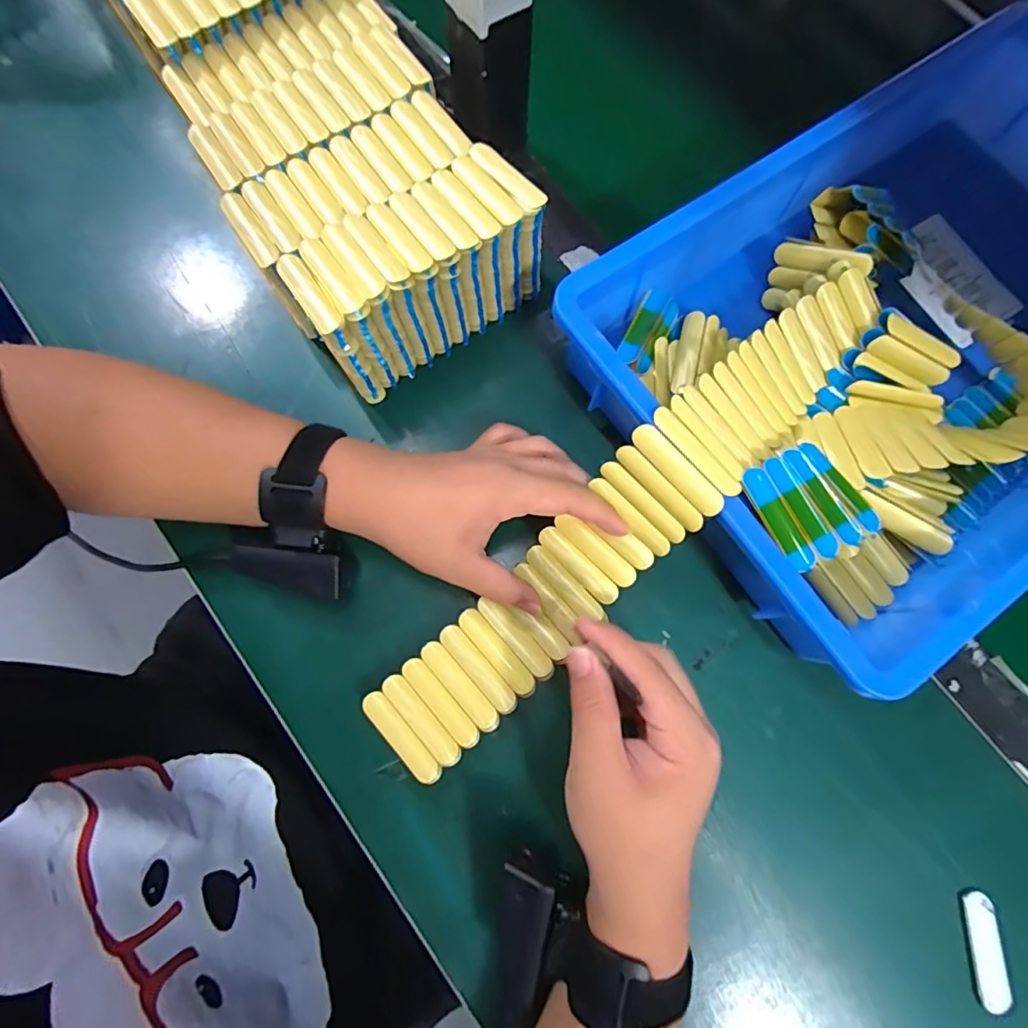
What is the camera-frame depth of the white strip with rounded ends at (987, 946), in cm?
31.4
